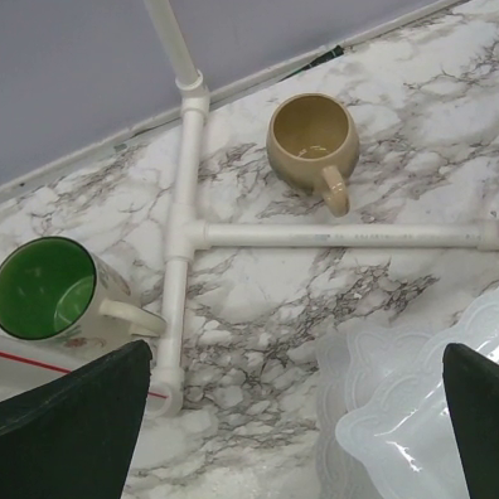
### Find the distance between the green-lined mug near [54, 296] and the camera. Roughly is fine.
Depth: 510 mm.

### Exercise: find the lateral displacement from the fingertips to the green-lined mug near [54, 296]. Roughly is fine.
About 266 mm left, I think.

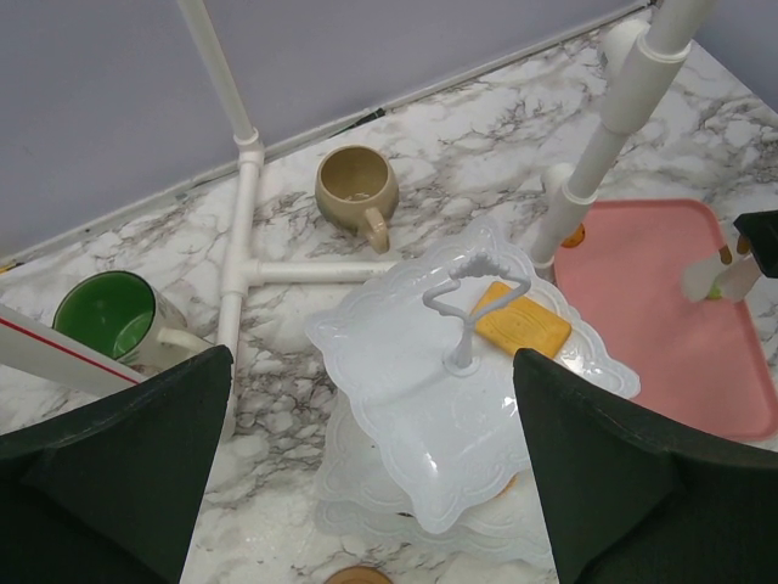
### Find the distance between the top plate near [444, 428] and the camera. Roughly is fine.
Depth: 274 mm.

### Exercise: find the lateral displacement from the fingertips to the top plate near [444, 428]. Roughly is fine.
About 36 mm right, I think.

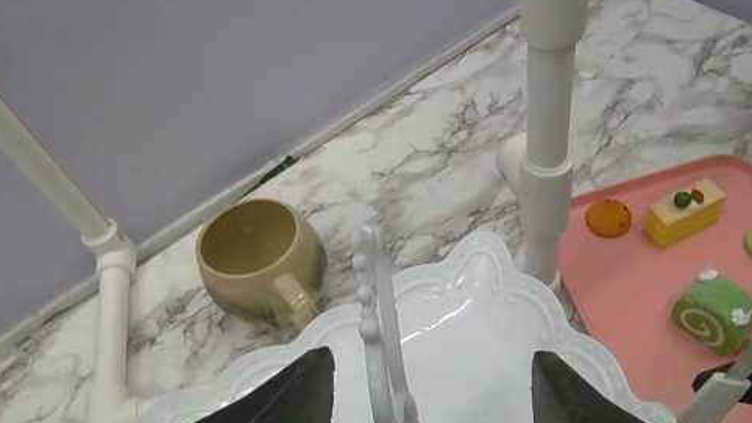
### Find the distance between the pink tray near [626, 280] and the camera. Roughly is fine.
Depth: 532 mm.

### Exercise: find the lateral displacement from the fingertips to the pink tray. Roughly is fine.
About 152 mm right, I think.

